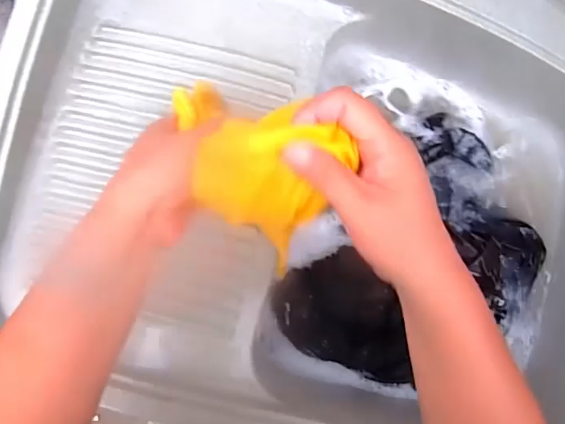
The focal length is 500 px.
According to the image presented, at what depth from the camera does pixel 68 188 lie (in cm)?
48.5

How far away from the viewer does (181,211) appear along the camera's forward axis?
356mm

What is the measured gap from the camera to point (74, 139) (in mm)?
489

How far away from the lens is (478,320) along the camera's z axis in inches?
12.24

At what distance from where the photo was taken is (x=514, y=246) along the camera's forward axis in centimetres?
68.9

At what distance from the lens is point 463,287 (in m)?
0.32

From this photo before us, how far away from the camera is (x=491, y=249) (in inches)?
27.23
